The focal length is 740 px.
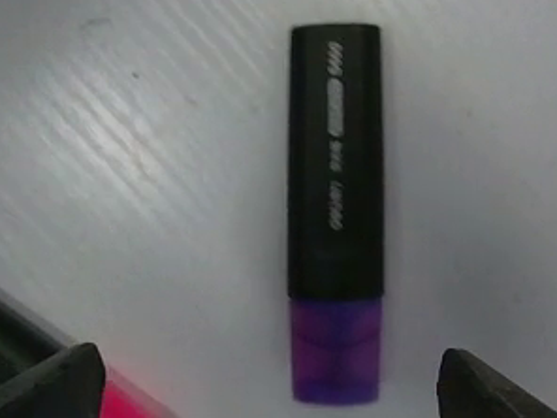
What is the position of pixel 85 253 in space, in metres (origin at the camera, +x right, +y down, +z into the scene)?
(-0.057, 0.013, 0.220)

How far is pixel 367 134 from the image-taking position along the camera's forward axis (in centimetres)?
19.3

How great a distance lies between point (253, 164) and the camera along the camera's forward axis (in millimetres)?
210

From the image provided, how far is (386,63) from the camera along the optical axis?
20.1 centimetres

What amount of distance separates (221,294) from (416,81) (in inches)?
3.24

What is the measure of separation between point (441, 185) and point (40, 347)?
126 mm

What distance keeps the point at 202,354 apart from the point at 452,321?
2.99 inches

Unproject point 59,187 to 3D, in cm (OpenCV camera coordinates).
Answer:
(-6.3, -0.6, 21.6)

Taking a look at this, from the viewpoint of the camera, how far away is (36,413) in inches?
4.40

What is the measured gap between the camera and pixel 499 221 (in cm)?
20.7

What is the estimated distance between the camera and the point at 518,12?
0.20m

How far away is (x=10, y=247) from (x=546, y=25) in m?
0.16

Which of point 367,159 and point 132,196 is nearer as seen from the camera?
point 367,159

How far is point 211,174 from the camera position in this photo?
211mm

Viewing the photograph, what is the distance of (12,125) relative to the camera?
21.3 cm

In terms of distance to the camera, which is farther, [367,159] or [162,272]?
[162,272]

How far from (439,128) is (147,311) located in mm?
100

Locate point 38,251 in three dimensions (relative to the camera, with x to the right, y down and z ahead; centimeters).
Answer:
(-7.1, 1.3, 22.1)

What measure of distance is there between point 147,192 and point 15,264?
4.7 centimetres

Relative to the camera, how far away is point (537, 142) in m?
0.20
